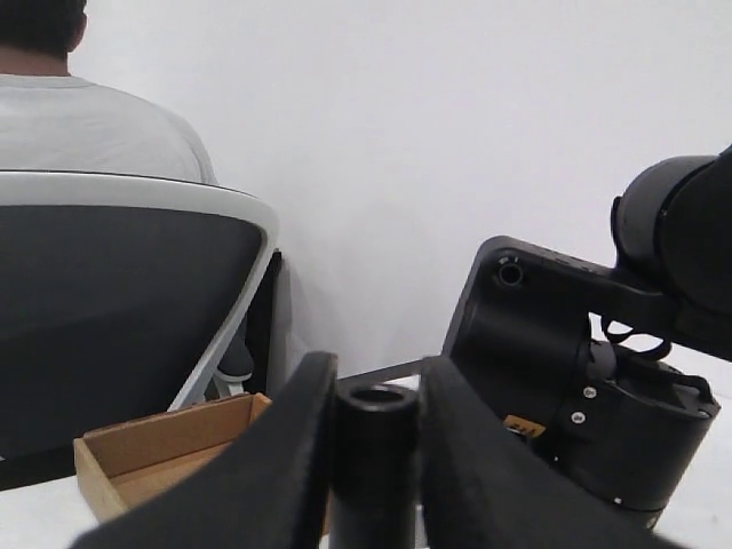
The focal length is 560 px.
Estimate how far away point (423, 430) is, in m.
0.10
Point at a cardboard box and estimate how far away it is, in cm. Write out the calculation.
Location: (130, 462)
Edge pixels: (80, 487), (252, 396)
Size in the image = sqrt((252 - 80)^2 + (487 - 396)^2) = 195 px
Physical size: about 15.5 cm
Distance = focal length * physical size / size in the image = 560 * 15.5 / 195 = 44.5 cm
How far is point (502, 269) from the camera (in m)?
0.22
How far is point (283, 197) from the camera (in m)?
1.36
